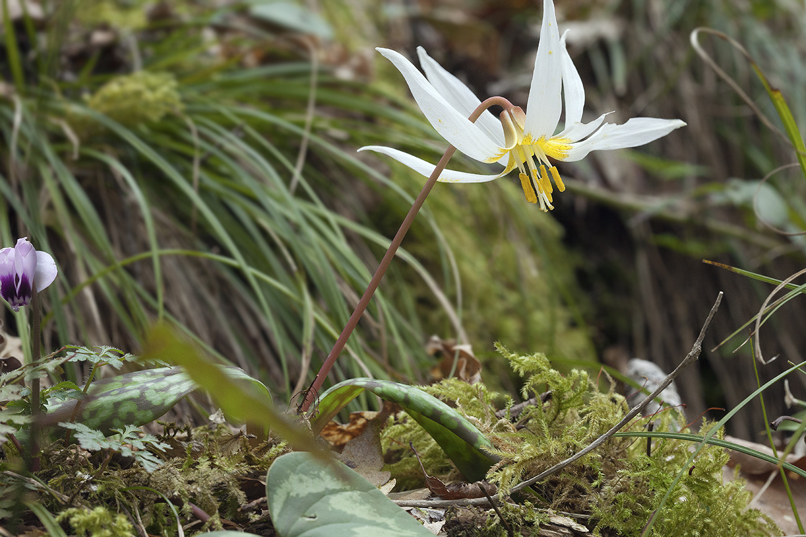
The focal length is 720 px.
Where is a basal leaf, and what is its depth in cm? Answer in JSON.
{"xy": [136, 397], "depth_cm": 19.3}
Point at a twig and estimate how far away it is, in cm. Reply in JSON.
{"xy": [613, 428], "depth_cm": 19.4}
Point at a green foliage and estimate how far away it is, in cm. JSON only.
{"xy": [426, 415], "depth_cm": 19.9}
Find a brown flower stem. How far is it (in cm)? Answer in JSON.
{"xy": [387, 261], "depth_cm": 21.3}
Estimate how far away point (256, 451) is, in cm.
21.3
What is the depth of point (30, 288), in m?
0.183
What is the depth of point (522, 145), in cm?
22.2
